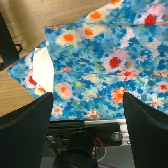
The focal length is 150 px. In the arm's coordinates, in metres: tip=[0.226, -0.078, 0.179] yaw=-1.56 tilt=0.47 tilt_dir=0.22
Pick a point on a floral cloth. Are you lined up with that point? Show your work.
Floral cloth: pixel (131, 54)
Where the gripper would land: (97, 55)
Error right in the image ≈ 0.062 m
Error up in the image ≈ -0.003 m
Image right, in the arm's axes = (cos(yaw), sin(yaw)) = (cos(-1.56), sin(-1.56)) = (0.011, -1.000)
Image up, in the arm's axes = (-sin(yaw), cos(yaw)) = (1.000, 0.011)
Move = error right · image right + error up · image up = 0.062 · (0.011, -1.000) + (-0.003) · (1.000, 0.011) = (-0.002, -0.062) m
New position = tip + move = (0.226, -0.078) + (-0.002, -0.062) = (0.224, -0.140) m
Distance to move = √((-0.002)² + (-0.062)²) = 0.062 m
Lined up (within 0.02 m)? 0.062 ≥ 0.02, so no
